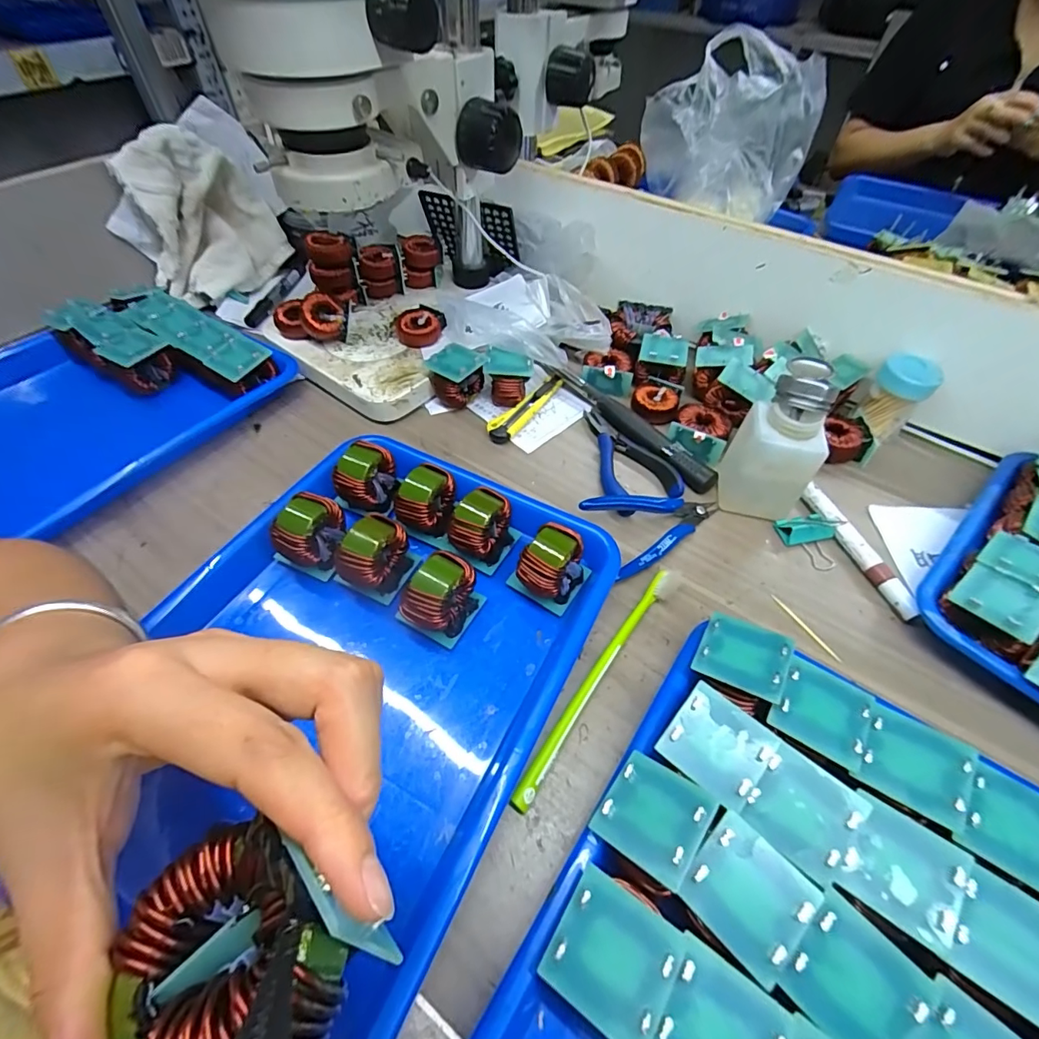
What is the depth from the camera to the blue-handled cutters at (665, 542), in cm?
38.6
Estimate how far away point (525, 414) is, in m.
0.467
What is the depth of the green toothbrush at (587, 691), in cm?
31.4
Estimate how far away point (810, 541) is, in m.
0.372
